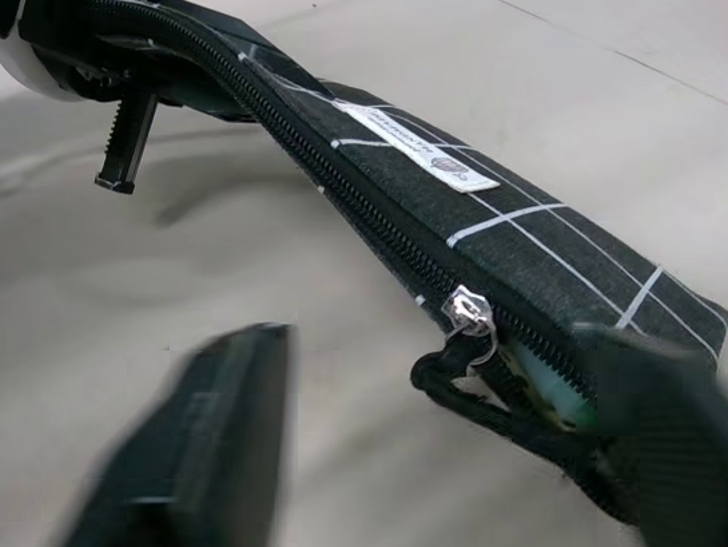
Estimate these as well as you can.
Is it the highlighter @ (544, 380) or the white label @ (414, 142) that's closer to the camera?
The highlighter.
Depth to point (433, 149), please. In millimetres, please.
155 mm.
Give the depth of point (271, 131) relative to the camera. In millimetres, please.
150 mm.
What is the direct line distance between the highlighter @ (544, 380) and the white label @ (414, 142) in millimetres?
81 mm.
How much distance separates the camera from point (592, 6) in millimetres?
338 mm.
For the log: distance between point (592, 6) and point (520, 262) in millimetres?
302 mm.
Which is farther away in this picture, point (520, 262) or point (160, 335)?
Point (160, 335).
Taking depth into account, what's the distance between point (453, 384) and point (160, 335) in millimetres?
136 mm.
